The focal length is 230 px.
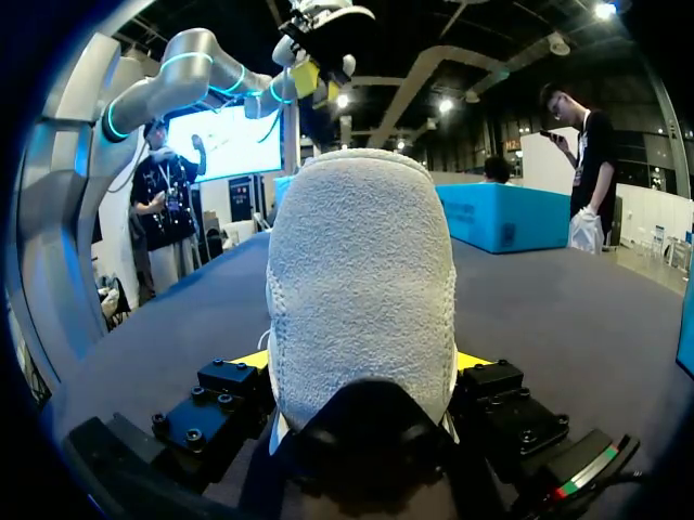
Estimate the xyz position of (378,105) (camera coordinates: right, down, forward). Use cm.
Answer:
(49.4, -464.9, 539.4)

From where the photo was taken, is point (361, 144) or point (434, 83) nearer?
point (434, 83)

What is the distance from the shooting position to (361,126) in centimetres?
602.8

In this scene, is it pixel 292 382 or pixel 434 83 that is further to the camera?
pixel 434 83

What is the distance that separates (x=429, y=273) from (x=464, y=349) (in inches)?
4.78

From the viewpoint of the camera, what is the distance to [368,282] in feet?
0.232

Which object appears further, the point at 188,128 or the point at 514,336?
the point at 188,128

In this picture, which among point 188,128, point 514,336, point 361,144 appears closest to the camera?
point 514,336

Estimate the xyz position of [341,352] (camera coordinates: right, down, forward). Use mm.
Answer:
(-6, 26, 66)

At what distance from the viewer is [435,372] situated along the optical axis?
68 millimetres

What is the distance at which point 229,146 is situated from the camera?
1461mm

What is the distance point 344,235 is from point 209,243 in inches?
143.36

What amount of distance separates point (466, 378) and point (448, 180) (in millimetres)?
7108

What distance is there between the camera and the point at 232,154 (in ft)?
4.884

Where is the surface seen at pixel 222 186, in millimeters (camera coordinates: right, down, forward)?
(-2933, -1682, 3962)

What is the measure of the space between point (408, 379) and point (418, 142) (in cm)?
757.8

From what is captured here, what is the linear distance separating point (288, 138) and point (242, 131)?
12.252ft

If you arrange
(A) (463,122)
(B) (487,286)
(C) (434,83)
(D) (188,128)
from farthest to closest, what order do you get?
(A) (463,122)
(C) (434,83)
(D) (188,128)
(B) (487,286)

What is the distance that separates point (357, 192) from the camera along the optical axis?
0.242 ft

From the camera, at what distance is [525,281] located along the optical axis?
0.267 metres

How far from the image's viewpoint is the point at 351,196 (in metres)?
0.074

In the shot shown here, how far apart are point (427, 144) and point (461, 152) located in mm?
1094

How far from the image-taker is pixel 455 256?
408 millimetres
